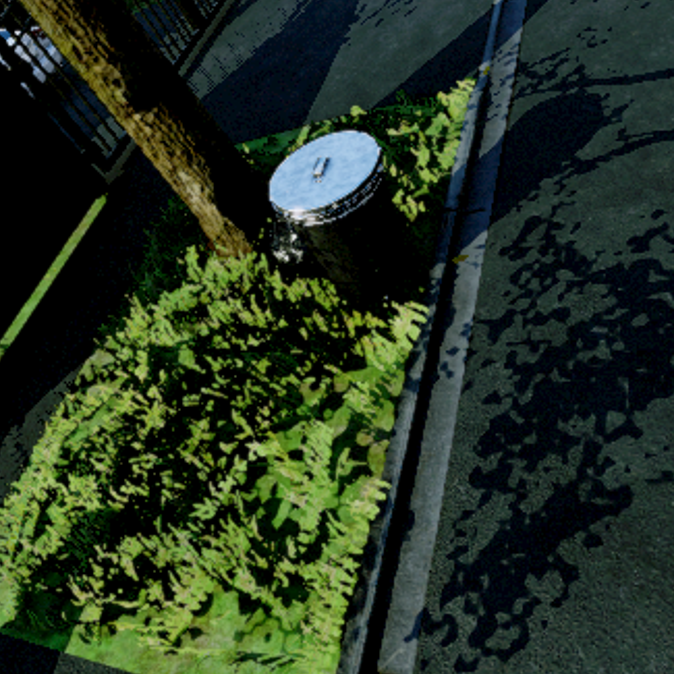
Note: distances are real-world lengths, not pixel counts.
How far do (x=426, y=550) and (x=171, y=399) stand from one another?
2.11 metres

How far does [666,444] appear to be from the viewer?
2896mm

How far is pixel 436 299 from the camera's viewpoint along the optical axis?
156 inches

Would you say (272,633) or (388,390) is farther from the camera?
(388,390)

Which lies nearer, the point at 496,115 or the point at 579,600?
the point at 579,600

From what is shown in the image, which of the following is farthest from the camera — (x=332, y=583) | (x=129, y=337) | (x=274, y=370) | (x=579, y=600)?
(x=129, y=337)

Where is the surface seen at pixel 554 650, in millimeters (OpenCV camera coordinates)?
(809, 1168, 2620)

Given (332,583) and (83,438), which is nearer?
(332,583)

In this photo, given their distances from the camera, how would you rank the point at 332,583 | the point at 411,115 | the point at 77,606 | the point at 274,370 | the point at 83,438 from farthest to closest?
the point at 411,115, the point at 83,438, the point at 274,370, the point at 77,606, the point at 332,583

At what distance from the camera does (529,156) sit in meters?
4.47

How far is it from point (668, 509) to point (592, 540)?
1.04 feet

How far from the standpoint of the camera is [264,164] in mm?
5928

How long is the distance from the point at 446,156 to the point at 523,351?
186cm

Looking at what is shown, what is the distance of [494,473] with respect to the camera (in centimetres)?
318

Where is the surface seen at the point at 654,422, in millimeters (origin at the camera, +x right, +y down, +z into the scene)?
(1357, 356, 2979)

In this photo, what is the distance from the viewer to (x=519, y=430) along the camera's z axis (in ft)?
10.7

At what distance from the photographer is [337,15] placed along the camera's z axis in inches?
289

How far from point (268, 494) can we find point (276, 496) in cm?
6

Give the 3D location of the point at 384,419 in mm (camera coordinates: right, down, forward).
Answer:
(249, 441, 3659)

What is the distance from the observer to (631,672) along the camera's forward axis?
2470 mm

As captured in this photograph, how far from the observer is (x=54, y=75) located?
10.2 m

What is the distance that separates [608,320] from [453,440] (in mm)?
976

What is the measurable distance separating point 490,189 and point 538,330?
131 cm
